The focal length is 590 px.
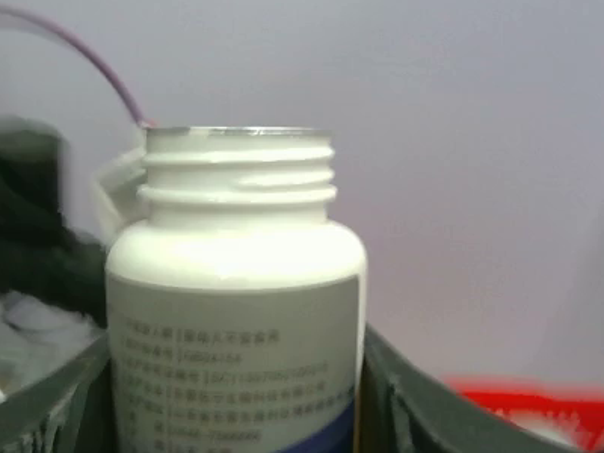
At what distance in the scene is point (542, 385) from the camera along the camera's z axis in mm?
1008

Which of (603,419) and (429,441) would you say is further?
(603,419)

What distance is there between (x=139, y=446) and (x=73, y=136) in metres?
0.733

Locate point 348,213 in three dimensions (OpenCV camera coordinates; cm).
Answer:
(6.5, -1.8, 86.8)

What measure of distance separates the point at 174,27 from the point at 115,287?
26.72 inches

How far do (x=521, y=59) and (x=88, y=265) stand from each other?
2.036 feet

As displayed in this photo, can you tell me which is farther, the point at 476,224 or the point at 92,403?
the point at 476,224

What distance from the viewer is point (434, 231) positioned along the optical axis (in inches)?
35.27

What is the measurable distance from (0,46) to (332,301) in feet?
2.455

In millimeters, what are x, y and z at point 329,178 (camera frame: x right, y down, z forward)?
(5, -9, 111)

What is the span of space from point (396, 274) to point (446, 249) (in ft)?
0.272

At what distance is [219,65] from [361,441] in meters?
0.688

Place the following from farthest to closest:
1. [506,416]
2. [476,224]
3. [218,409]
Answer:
[476,224], [506,416], [218,409]

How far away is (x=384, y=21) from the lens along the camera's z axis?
2.450 ft

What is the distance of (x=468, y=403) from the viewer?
92 millimetres

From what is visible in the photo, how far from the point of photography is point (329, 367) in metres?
0.104

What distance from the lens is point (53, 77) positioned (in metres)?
0.732

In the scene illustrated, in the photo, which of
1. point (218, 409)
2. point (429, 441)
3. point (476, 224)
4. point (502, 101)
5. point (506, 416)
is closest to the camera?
point (429, 441)

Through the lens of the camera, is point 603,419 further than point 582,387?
No

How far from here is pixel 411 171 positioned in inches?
33.33

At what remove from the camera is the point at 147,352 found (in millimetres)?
99

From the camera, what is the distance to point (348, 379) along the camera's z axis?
4.34 inches

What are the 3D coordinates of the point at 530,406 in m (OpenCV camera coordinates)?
(0.260, 0.206, 0.681)
